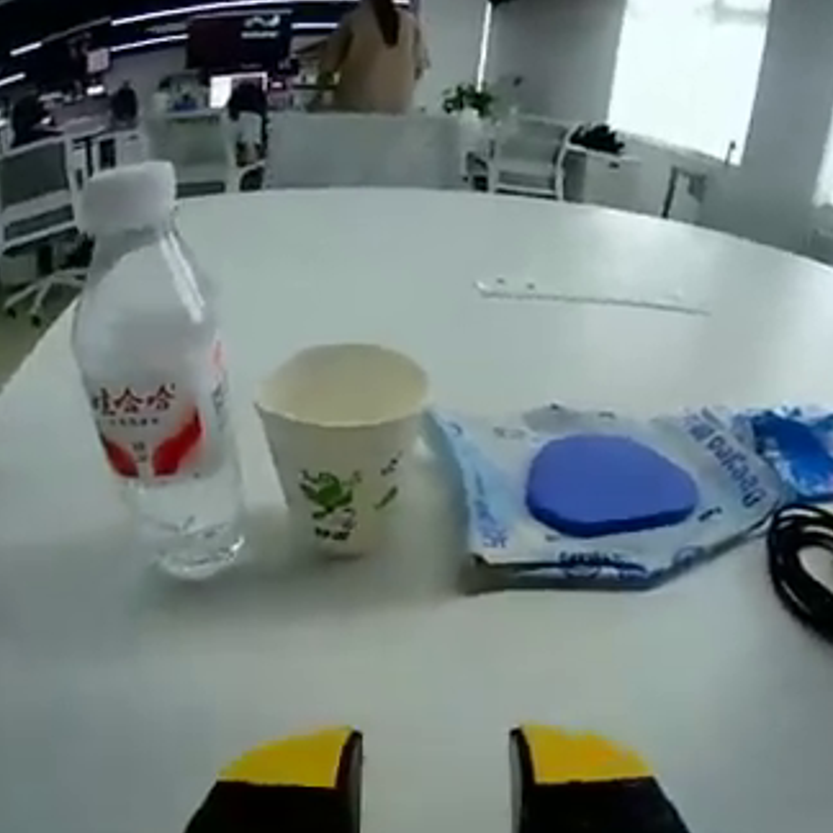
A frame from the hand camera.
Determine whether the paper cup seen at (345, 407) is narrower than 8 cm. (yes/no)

Yes.

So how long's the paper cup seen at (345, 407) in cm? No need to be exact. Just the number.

10

